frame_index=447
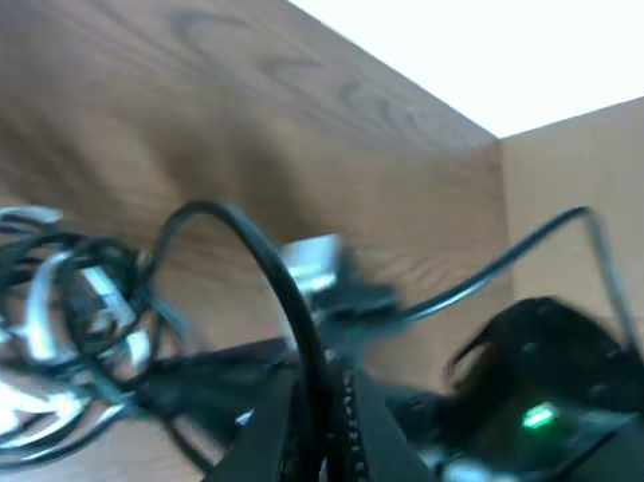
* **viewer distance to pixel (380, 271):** 23.8 in
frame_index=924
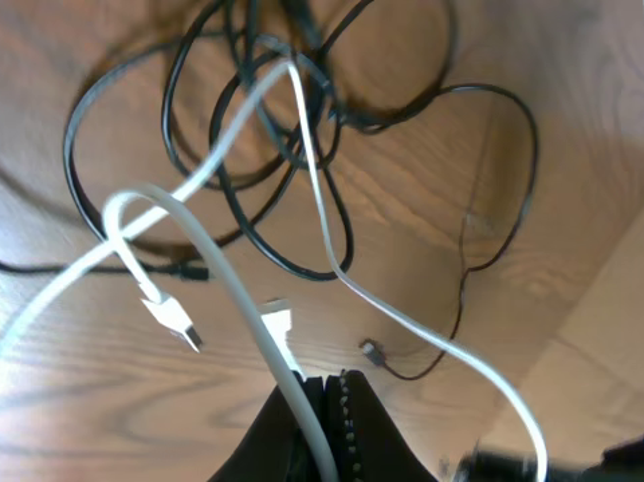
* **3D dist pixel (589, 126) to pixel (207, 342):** 20.5 in
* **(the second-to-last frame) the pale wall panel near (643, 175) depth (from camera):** 31.5 in
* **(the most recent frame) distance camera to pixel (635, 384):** 29.8 in
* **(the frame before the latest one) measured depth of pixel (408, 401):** 9.2 in
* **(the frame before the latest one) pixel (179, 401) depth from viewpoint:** 9.1 in
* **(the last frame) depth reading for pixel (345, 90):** 12.1 in
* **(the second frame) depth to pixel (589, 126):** 21.3 in
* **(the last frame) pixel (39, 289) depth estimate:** 9.9 in
